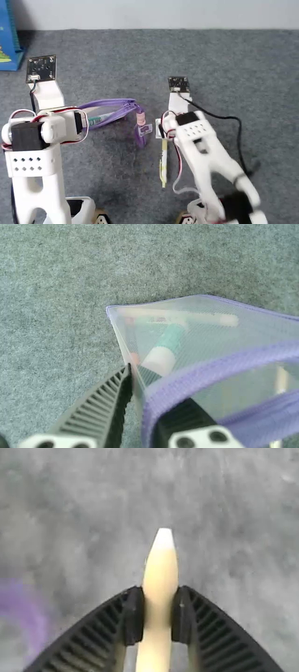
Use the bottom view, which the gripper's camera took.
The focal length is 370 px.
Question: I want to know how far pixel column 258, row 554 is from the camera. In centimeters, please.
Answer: I'd say 15.5 centimeters.

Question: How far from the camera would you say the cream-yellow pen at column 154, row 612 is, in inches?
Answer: The camera is 4.9 inches from the cream-yellow pen at column 154, row 612.

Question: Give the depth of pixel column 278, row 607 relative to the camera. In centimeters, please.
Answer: 15.9 centimeters or so.

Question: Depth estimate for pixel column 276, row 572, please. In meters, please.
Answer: About 0.156 meters from the camera.

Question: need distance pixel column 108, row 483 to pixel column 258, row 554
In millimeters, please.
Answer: About 73 millimeters, straight-line.

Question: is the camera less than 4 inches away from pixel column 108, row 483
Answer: No

